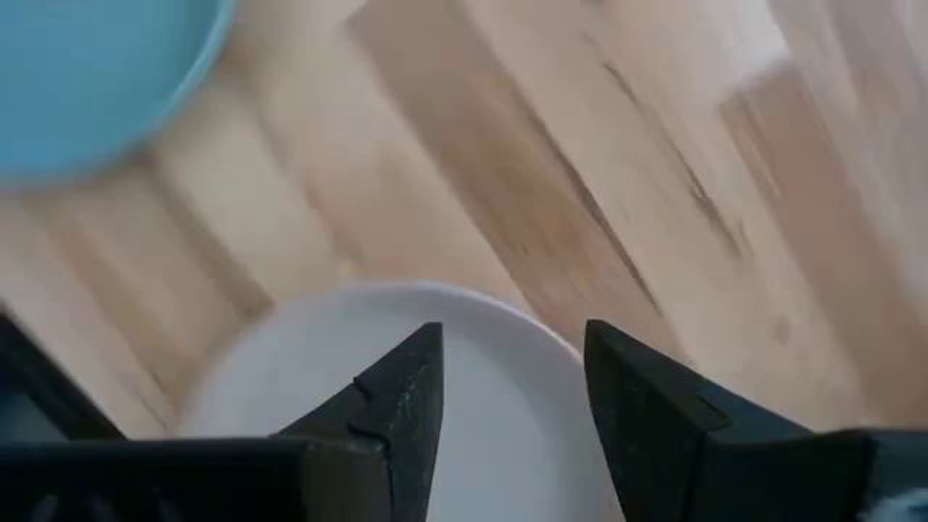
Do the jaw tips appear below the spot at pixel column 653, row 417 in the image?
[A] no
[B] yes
[A]
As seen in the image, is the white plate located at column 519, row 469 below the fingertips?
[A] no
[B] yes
[B]
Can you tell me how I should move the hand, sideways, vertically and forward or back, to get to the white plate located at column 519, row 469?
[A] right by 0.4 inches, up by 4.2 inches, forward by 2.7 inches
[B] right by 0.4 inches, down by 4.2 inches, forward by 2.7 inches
[B]
